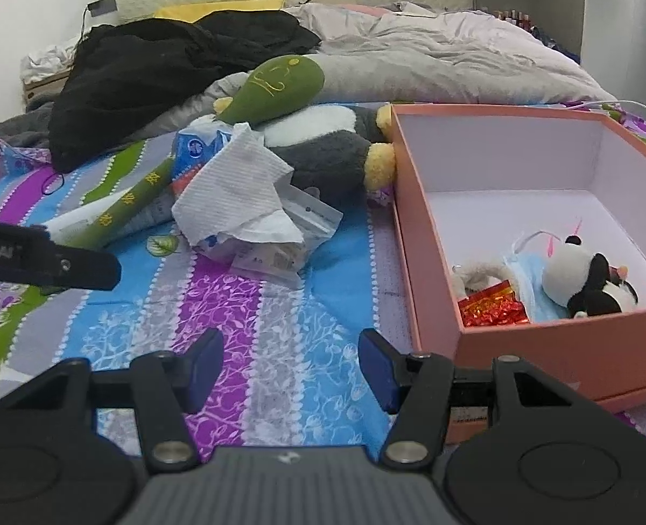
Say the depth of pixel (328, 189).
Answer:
41.9 centimetres
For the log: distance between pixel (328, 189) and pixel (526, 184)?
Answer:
27.6 centimetres
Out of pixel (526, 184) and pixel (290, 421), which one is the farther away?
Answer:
pixel (526, 184)
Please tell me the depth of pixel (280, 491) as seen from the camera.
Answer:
4.9 centimetres
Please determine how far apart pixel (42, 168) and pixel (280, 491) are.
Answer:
84.4 centimetres
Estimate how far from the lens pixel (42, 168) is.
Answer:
64.6 centimetres
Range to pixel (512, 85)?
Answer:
68.9 centimetres
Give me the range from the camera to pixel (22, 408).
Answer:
6.0 centimetres
